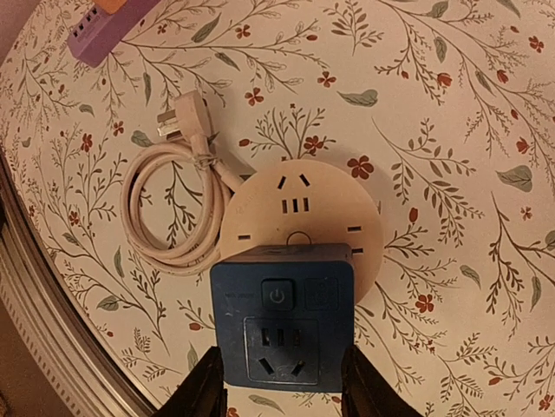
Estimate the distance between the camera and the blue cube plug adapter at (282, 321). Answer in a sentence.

The distance between the lens and the blue cube plug adapter at (282, 321) is 4.4 in.

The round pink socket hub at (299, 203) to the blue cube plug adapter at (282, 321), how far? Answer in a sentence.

The actual distance between the round pink socket hub at (299, 203) and the blue cube plug adapter at (282, 321) is close to 3.1 in.

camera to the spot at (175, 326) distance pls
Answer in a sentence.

The camera is separated from the spot at (175, 326) by 8.8 in.

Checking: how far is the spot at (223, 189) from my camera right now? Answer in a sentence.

Relative to the camera, the spot at (223, 189) sits at a depth of 8.1 in.

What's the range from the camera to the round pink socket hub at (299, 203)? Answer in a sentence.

The range from the camera to the round pink socket hub at (299, 203) is 6.8 in.

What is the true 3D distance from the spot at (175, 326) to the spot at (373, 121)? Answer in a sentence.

Measured point to point, the spot at (175, 326) and the spot at (373, 121) are 8.7 in apart.

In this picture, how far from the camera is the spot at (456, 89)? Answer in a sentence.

From the viewpoint of this photo, the spot at (456, 89) is 7.0 in away.

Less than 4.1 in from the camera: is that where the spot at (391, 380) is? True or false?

false

